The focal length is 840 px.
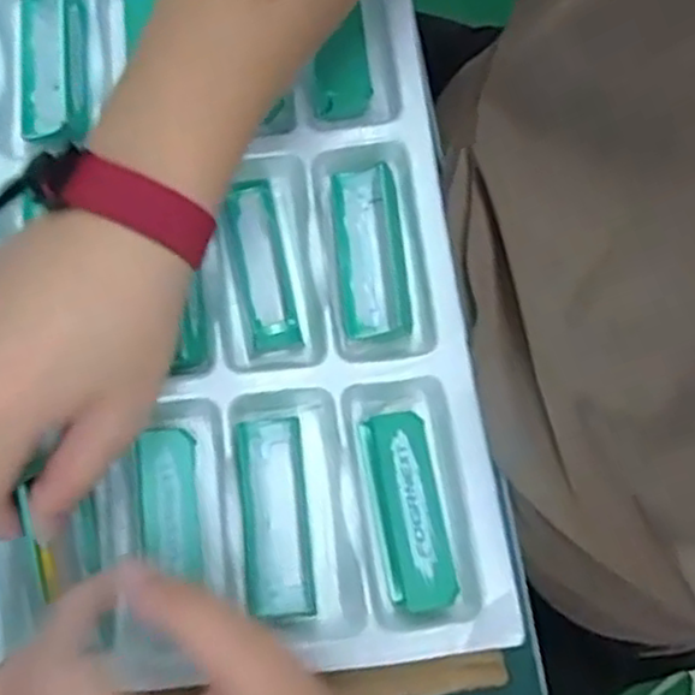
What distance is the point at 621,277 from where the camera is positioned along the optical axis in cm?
31.0

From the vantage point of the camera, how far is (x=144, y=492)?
0.350 metres

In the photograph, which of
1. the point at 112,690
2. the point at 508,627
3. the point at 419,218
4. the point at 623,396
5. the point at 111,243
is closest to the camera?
the point at 112,690

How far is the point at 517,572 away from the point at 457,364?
0.088 m

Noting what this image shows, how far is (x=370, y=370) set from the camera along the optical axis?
37.8 centimetres

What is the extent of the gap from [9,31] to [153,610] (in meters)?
0.287

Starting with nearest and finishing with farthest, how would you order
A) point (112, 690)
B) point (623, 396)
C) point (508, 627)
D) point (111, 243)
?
point (112, 690) → point (111, 243) → point (623, 396) → point (508, 627)

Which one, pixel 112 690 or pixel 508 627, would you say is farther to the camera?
pixel 508 627

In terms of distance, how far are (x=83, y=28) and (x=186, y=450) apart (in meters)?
0.215

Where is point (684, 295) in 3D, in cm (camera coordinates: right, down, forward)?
(10.6, -1.8, 28.4)

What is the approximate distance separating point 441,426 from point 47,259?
0.624ft

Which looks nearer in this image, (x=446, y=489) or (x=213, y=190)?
(x=213, y=190)

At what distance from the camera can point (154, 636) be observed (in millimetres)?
275

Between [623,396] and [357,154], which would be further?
[357,154]

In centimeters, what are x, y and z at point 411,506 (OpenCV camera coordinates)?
(2.5, 6.5, 36.3)

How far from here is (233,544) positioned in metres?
0.360

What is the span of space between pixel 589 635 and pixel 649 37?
35.2 centimetres

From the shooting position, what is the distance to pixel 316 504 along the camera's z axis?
0.383 m

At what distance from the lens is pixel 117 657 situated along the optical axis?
0.264 meters

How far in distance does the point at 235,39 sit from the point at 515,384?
0.200 m

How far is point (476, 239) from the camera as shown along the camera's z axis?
0.394 m

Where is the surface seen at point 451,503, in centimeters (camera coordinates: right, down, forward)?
(4.3, 6.6, 38.2)

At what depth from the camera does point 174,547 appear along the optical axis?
347mm
